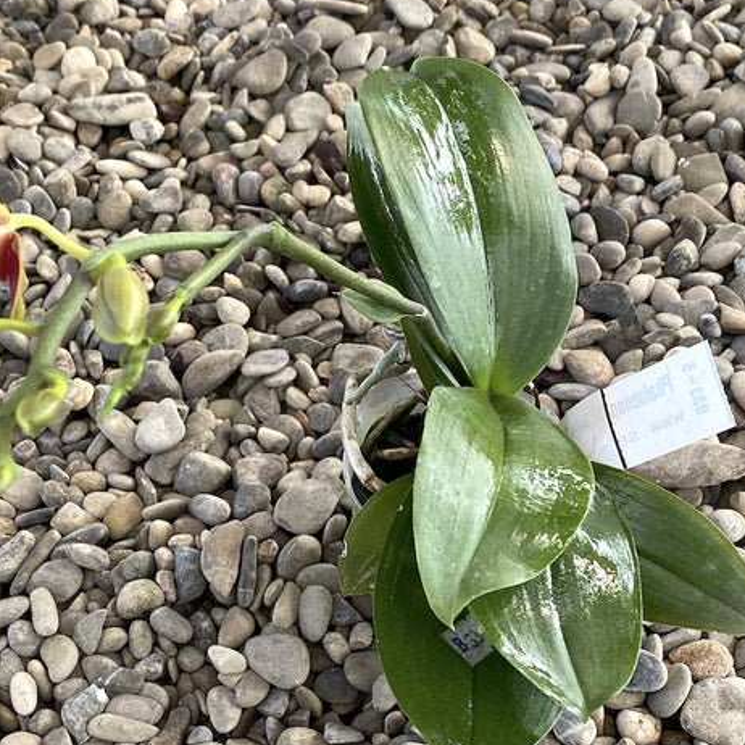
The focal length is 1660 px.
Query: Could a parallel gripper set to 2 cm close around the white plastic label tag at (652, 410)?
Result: no
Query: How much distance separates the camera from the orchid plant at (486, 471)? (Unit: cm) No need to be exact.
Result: 68 cm
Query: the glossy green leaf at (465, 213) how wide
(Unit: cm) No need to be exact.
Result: 9 cm
